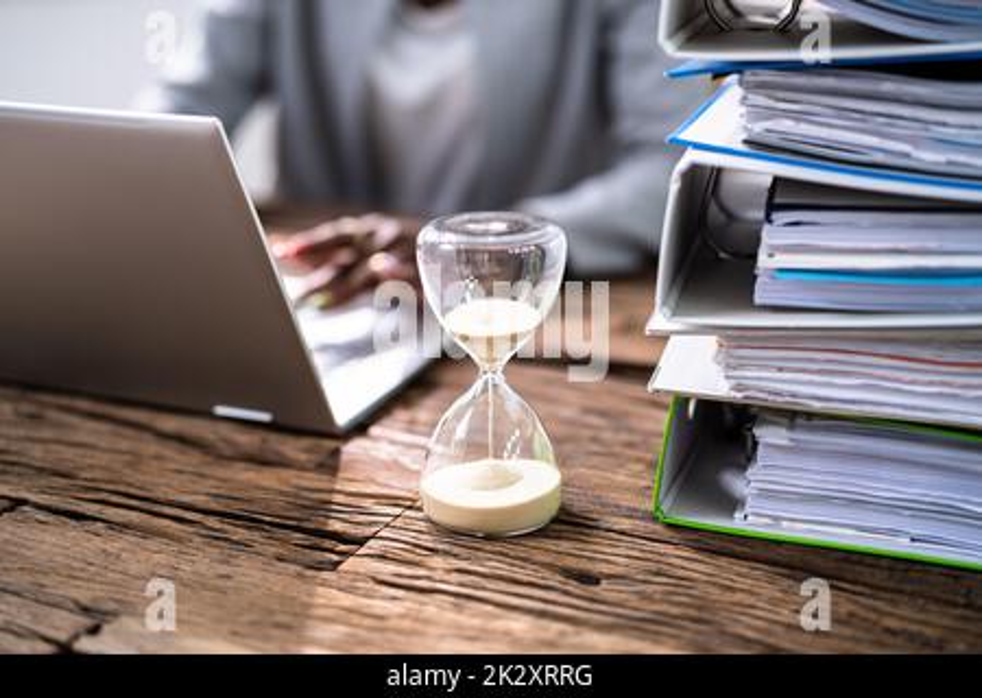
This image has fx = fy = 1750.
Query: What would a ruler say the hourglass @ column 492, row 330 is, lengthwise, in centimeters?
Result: 15.0
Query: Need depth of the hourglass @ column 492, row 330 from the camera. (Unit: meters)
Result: 0.801
